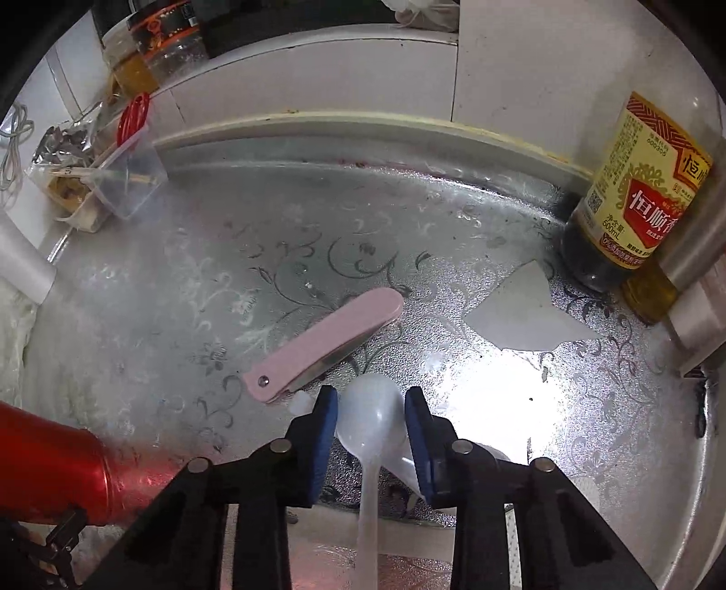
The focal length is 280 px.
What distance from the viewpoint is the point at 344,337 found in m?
0.150

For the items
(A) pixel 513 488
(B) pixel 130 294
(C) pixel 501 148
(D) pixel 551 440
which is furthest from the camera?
(B) pixel 130 294

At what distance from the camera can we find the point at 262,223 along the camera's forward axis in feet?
0.673

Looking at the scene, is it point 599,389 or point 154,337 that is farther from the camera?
point 154,337

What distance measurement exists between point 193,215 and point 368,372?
22.8cm

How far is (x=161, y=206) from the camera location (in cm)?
24.3

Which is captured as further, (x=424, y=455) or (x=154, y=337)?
(x=154, y=337)

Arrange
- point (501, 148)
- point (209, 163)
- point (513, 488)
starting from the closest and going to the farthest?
point (513, 488) < point (501, 148) < point (209, 163)

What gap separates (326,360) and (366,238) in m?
0.090

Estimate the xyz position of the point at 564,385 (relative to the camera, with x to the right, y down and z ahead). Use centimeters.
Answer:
(11.9, 4.1, 13.4)

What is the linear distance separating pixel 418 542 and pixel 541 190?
25.5 cm

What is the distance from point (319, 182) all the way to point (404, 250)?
106 millimetres

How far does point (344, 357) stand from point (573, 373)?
0.142 meters

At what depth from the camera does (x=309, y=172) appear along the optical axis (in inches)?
9.08

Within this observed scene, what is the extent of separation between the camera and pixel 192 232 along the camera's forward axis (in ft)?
0.696

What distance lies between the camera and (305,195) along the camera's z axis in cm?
21.5

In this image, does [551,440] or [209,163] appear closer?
[551,440]

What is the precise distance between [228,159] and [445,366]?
30.0 cm

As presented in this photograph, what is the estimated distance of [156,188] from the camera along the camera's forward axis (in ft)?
0.855

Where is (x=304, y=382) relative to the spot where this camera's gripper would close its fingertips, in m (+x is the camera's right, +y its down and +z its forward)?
(-0.034, -0.002, 0.016)

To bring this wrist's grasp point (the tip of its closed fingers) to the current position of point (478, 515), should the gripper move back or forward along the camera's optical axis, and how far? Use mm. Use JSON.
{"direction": "back", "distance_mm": 77}

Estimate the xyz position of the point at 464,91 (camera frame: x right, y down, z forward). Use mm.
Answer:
(71, -163, 143)

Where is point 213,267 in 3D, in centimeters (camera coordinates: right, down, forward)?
(-11.7, -3.9, 19.0)

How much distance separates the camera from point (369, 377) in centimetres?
14.0

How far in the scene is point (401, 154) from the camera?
0.203 metres

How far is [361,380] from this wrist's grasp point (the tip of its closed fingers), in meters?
0.011

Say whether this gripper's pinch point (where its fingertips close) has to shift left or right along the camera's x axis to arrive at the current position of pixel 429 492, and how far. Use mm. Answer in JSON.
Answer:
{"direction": "right", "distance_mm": 17}
